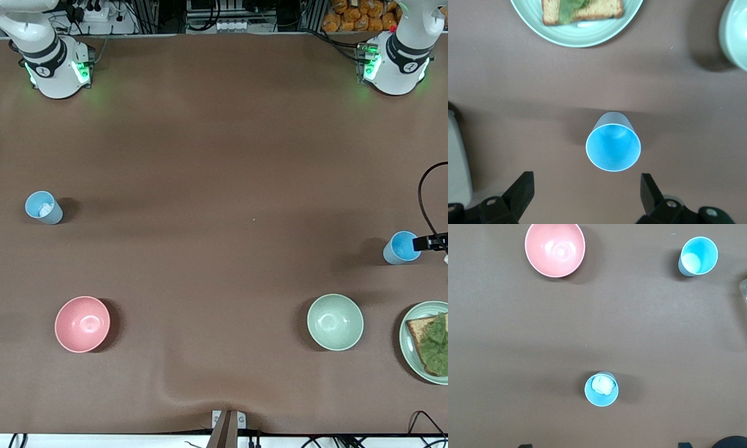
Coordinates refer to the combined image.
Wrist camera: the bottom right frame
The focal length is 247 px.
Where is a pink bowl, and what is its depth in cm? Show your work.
Location: (554, 245)
Opposite edges: (525, 245), (585, 245)
Apparent span = 585 - 525 = 60 px
Actual span ≈ 13.7 cm
Depth = focal length · actual span / apparent span = 247 · 13.7 / 60 = 56.4 cm
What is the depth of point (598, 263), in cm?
59.0
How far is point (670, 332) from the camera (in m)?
0.61
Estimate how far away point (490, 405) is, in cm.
65.3
